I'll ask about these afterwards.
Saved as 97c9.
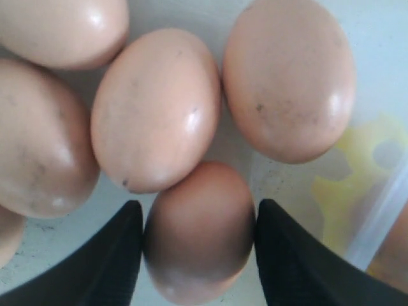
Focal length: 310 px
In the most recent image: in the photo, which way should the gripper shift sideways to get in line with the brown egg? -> right
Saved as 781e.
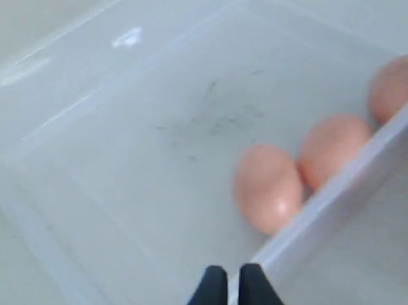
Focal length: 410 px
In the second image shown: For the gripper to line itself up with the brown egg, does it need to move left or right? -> right
